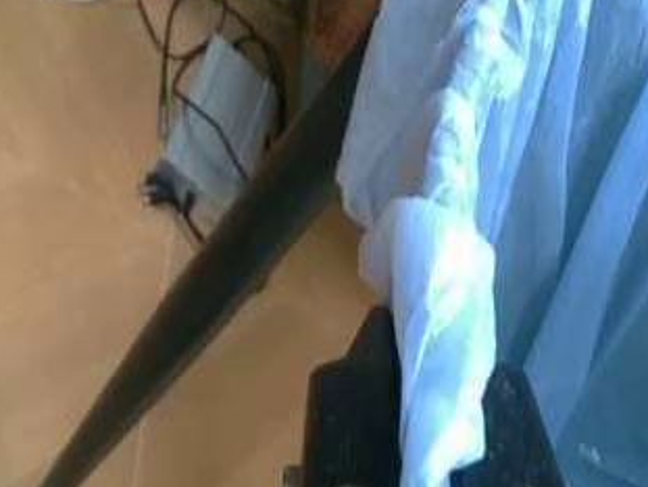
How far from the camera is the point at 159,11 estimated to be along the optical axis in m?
1.20

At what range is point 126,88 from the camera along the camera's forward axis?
3.591 ft

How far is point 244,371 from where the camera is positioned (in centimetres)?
101.4

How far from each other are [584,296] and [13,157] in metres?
0.89

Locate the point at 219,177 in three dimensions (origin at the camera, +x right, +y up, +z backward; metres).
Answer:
(-0.160, 0.074, -1.074)

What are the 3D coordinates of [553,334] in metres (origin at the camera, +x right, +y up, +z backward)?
(0.073, -0.022, -0.209)

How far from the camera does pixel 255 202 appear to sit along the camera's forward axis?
1.505ft

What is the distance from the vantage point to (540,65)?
153 mm

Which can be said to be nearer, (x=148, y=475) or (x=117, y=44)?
(x=148, y=475)

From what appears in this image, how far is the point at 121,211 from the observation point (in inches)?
39.53

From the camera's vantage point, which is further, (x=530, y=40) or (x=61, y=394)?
(x=61, y=394)

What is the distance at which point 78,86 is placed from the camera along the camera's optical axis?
104.5 cm

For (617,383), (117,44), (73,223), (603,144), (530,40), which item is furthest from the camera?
(117,44)

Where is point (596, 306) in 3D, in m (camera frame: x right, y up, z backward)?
(0.087, -0.015, -0.210)

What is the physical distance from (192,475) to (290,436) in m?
0.17

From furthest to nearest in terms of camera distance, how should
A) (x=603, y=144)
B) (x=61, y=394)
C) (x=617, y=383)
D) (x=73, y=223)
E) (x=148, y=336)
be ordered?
(x=73, y=223) > (x=61, y=394) > (x=148, y=336) > (x=617, y=383) > (x=603, y=144)

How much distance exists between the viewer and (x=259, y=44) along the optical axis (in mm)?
1302

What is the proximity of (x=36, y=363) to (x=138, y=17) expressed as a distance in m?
0.51

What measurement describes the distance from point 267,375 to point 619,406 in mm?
833

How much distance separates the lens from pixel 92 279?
934 mm

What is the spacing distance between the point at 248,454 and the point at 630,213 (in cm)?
82.4

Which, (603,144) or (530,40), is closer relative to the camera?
(530,40)

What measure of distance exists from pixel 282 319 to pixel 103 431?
505mm
